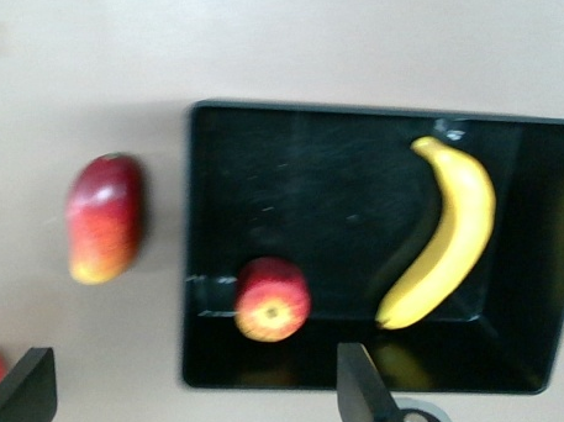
From the end effector fingertips to the mango located at (x=104, y=217) it is 255 millimeters.
The distance separating the banana located at (x=441, y=232) from the fingertips is 374 millimeters.
Centering the tool tip on the apple located at (x=272, y=300) calls for a sideways translation of 47 millimeters to the right.
From the fingertips, the distance to the box located at (x=201, y=244) comes to 308 millimeters.
